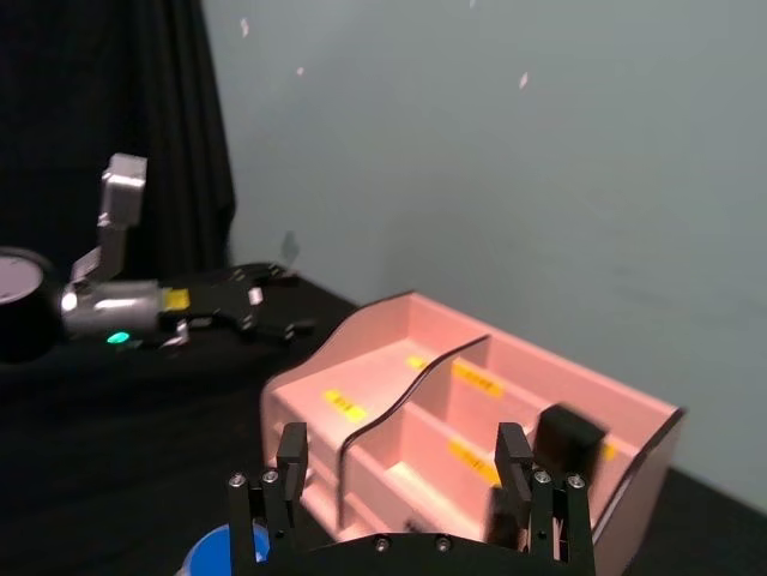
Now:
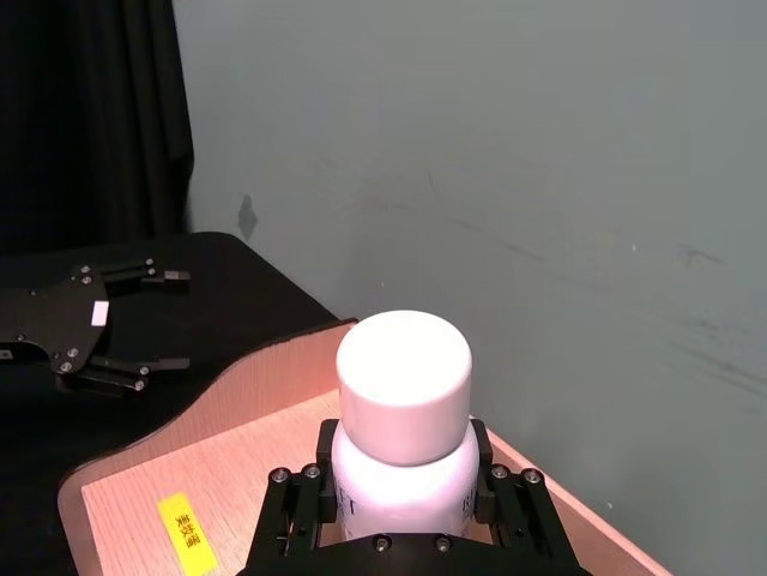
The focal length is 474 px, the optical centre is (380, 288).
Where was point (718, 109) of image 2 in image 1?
[616, 147]
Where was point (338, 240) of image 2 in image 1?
[374, 255]
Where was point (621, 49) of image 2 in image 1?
[560, 116]
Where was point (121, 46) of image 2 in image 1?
[180, 121]
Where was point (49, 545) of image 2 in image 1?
[235, 447]
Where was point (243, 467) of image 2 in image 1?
[363, 377]
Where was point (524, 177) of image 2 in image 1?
[510, 194]
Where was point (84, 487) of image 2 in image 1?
[275, 390]
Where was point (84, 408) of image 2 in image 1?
[219, 378]
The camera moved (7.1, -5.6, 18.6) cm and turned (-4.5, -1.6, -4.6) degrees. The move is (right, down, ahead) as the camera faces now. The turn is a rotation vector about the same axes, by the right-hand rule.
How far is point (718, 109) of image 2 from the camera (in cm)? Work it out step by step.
Same point in image 1: (616, 147)
Lens distortion: small
Corrected for the turn = (616, 147) rotated by (4.5, 1.6, 4.6) degrees = (652, 124)
Disparity in x = 652 − 718 = -66 px
Pixels from centre = 652 − 380 = 272 px
Depth = (focal length × move right − pixels from centre × move ahead) ÷ disparity = (474 × 7.1 − 272 × 18.6) ÷ (-66) = (3365.4 − 5059.2) ÷ (-66) = -1693.8 ÷ (-66) = 25.7 cm
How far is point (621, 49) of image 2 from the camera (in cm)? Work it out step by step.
Same point in image 1: (560, 116)
Lens distortion: small
Corrected for the turn = (560, 116) rotated by (4.5, 1.6, 4.6) degrees = (597, 87)
Disparity in y = 87 − 49 = 38 px
Pixels from centre = 87 − 288 = -201 px
Depth = (focal length × move down − pixels from centre × move ahead) ÷ disparity = (474 × (-5.6) − (-201) × 18.6) ÷ 38 = (-2654.4 − (-3738.6)) ÷ 38 = 1084.2 ÷ 38 = 28.5 cm
